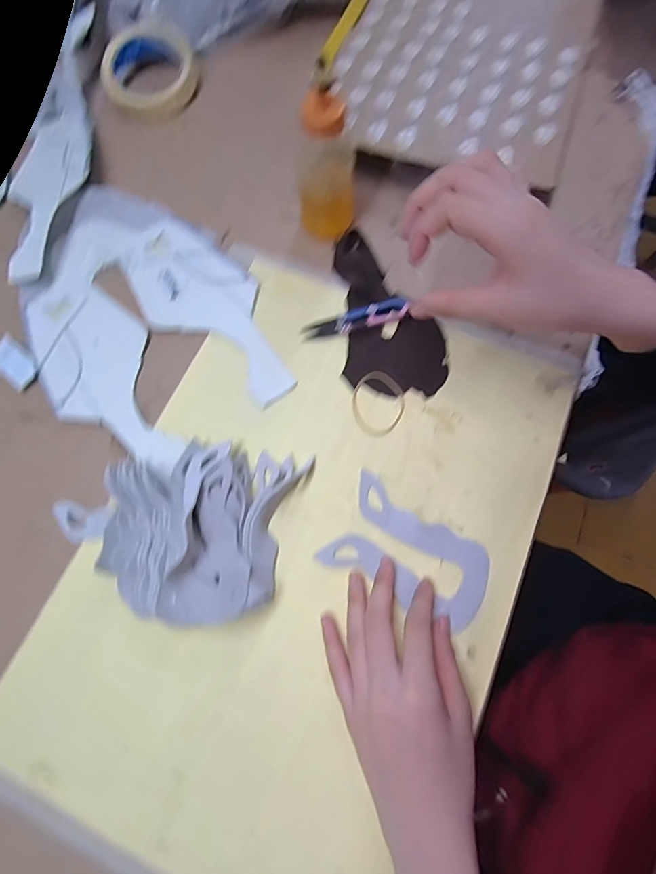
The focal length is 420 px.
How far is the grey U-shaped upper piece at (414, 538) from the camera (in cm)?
32.2
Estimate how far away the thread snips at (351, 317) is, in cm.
38.1
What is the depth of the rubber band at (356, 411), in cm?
35.7
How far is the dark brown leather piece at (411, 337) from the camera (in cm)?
37.9
